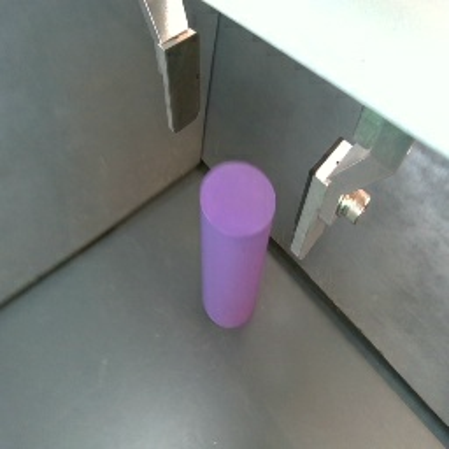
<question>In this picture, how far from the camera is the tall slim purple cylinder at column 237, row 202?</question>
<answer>17.7 centimetres.</answer>
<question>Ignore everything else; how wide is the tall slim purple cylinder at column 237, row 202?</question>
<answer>4.2 centimetres.</answer>
